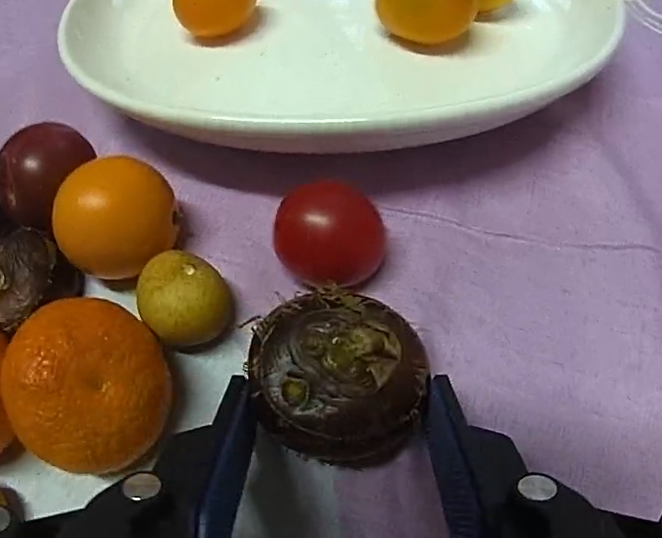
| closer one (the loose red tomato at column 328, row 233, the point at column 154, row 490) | the point at column 154, row 490 |
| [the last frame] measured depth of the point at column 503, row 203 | 162 mm |
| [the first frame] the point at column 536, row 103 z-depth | 140 mm |
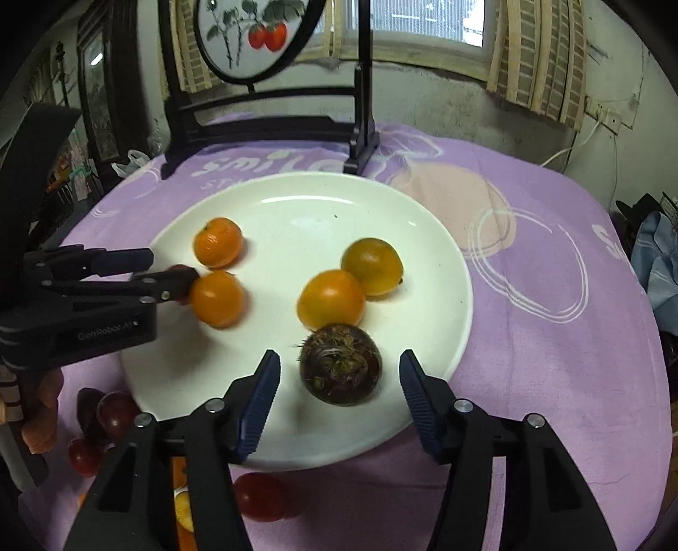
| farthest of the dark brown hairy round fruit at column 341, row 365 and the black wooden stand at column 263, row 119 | the black wooden stand |
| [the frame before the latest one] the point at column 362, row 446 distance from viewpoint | 113 mm |
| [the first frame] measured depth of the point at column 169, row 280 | 128 mm |
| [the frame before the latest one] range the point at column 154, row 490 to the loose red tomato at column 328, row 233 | 78 mm |
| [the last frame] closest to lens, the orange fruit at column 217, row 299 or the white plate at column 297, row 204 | the orange fruit |
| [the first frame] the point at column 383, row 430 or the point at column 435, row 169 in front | the point at column 383, row 430 |
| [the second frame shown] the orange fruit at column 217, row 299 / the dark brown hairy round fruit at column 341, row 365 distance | 88 mm |
